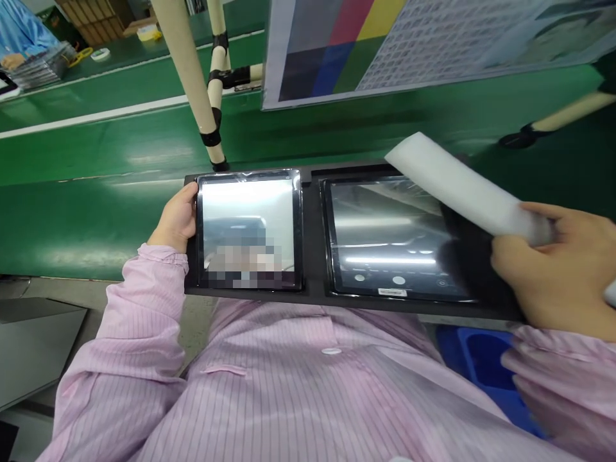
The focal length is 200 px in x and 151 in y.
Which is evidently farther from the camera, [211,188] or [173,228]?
[211,188]

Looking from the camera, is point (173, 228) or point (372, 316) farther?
point (372, 316)

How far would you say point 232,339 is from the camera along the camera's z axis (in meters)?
0.250

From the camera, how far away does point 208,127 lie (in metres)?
0.270

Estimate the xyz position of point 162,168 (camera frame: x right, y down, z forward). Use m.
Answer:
(-0.316, -0.200, 0.381)

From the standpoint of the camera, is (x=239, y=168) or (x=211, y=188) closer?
(x=211, y=188)

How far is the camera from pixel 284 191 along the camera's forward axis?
1.052ft

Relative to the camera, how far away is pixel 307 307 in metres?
0.374

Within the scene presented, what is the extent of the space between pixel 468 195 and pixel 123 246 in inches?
21.51

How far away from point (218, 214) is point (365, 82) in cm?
26.4

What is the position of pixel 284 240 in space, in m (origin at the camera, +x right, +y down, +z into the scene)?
(-0.032, 0.020, 0.323)

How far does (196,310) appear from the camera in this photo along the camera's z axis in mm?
933

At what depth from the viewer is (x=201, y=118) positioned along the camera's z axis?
0.816ft

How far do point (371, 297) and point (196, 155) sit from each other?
1.606 feet

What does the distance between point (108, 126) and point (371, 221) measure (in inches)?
28.33

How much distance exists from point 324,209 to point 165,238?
267 mm

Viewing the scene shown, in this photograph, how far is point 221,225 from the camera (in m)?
0.299

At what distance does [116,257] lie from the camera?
295 millimetres

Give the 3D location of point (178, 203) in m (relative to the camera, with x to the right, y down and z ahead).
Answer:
(-0.179, -0.056, 0.256)

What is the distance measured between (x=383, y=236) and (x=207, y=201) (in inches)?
10.68

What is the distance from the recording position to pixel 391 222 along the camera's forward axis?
40.0 cm
